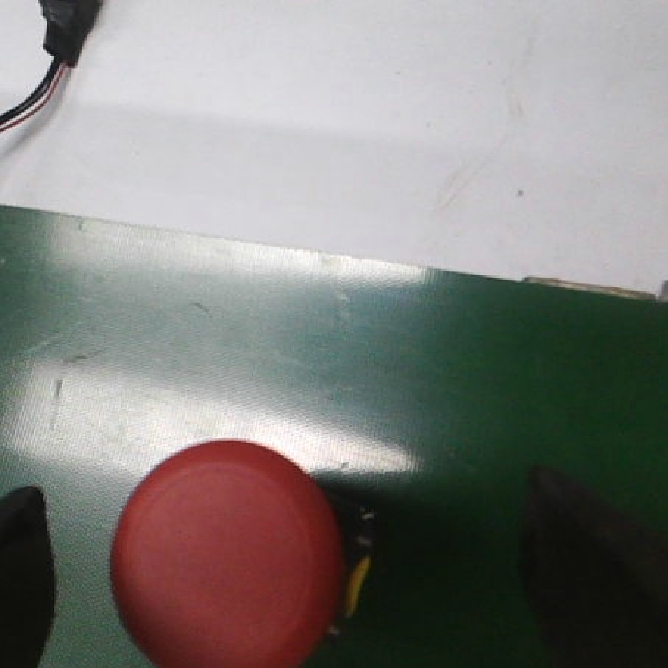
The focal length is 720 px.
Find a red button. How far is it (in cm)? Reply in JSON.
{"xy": [228, 565], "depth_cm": 10.5}
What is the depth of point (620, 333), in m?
0.183
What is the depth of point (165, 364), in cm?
20.1
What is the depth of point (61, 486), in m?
0.198
